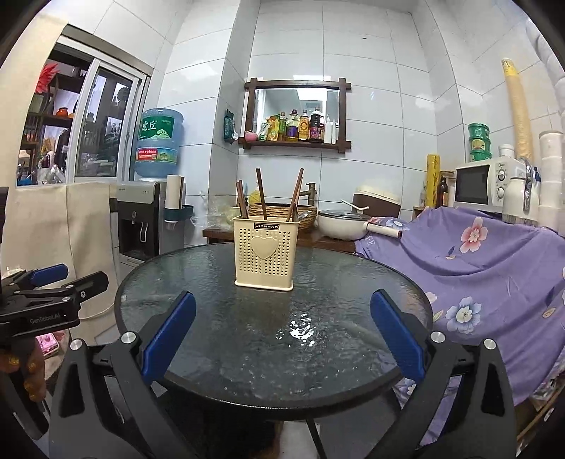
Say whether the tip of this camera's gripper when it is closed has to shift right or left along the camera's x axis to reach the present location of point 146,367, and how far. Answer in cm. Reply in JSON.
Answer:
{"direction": "left", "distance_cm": 5.4}

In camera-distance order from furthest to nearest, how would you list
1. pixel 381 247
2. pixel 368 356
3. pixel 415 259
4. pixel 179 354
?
1. pixel 381 247
2. pixel 415 259
3. pixel 368 356
4. pixel 179 354

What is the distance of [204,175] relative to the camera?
115.4cm

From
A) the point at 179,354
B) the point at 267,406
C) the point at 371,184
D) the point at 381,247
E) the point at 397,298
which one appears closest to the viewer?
the point at 267,406

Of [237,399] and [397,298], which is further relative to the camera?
[397,298]

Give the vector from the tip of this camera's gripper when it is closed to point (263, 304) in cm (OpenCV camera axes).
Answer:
(-3.9, 11.7, 28.6)

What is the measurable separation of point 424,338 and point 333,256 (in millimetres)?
741

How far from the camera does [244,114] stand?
57.24 inches

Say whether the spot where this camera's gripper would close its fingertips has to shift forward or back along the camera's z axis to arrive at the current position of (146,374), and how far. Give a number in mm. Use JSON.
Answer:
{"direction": "back", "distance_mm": 73}

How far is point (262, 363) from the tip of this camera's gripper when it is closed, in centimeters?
18.7

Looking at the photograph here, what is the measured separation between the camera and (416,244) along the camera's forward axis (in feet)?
2.763

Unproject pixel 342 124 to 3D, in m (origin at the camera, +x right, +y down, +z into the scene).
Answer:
(0.413, -0.708, 1.329)

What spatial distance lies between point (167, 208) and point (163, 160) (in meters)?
0.266

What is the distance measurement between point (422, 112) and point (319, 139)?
89.0 centimetres

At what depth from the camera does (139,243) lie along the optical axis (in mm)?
1011

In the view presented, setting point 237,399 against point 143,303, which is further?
point 143,303

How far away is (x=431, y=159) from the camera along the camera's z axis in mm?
1123

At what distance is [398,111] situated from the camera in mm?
1266

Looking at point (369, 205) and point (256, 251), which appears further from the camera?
point (369, 205)

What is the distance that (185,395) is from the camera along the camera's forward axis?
177 mm

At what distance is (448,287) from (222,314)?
772 millimetres

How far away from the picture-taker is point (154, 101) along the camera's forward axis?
44.09 inches

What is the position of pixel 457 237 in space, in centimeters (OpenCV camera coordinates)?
(79.7, 4.4, 74.9)

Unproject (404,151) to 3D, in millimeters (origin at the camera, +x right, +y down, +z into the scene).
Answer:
(873, -540, 1310)

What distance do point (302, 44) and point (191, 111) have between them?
107.0cm

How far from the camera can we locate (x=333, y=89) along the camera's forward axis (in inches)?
52.29

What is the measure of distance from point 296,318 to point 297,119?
4.367 ft
